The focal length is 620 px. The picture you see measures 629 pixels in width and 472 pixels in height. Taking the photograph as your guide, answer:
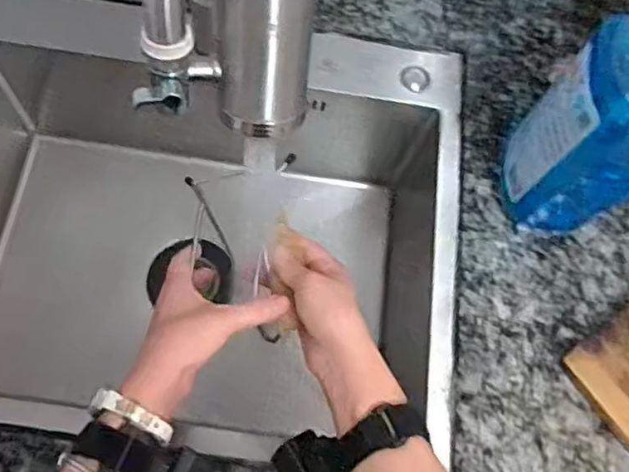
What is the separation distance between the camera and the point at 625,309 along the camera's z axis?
59.0 cm

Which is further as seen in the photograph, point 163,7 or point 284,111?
point 284,111

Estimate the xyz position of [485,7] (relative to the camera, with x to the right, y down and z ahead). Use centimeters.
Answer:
(19.0, -25.7, 68.9)

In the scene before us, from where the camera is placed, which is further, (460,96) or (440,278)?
(460,96)

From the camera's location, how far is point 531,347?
1.900 feet

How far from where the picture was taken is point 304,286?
0.464 meters

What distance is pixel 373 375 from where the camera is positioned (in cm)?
43.8

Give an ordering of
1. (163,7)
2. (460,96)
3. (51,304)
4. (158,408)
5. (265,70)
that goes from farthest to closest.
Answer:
(51,304) > (460,96) > (158,408) > (265,70) > (163,7)

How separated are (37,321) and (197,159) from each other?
284mm

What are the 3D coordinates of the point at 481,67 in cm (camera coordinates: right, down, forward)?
(18.3, -18.5, 67.9)

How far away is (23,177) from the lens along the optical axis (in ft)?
2.502

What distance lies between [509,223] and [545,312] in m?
0.092

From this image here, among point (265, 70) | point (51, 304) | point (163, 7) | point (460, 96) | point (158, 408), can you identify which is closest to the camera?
point (163, 7)

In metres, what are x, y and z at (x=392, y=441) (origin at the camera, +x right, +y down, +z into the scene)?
(0.049, 0.130, 0.400)

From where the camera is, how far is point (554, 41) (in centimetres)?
70.1

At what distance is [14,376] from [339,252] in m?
0.426

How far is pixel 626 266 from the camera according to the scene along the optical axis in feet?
2.015

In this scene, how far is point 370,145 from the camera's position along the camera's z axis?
32.64 inches

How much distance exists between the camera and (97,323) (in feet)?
2.587

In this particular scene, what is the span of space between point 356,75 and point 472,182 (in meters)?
0.169

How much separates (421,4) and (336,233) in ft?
0.992

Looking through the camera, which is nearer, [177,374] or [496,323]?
[177,374]

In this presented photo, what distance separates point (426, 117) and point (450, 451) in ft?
1.112
